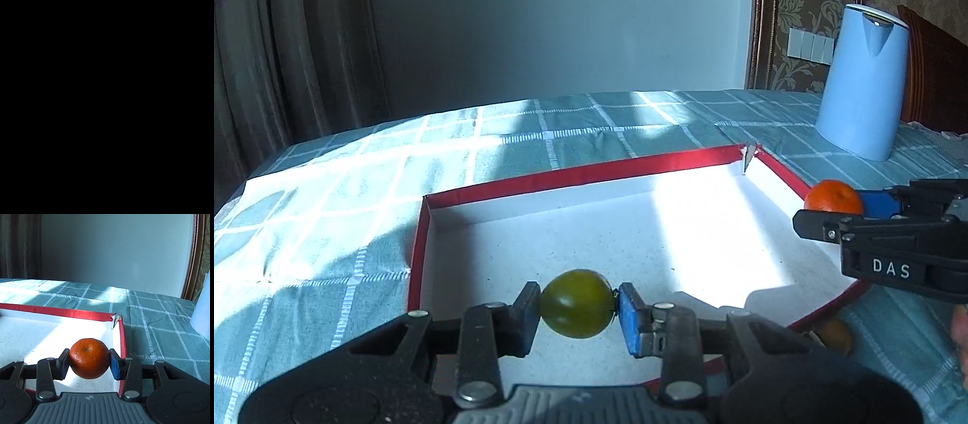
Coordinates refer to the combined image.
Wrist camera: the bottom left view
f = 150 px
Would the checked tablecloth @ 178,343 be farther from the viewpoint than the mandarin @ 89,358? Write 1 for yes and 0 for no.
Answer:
1
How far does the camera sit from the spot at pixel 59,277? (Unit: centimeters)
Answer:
Approximately 119.0 centimeters
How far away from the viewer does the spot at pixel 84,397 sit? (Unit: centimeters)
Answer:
Approximately 5.5 centimeters
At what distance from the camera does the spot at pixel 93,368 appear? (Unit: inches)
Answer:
Approximately 4.6 inches
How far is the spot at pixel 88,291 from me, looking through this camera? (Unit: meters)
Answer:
Approximately 0.502 meters
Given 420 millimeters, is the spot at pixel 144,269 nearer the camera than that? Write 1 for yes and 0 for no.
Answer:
0
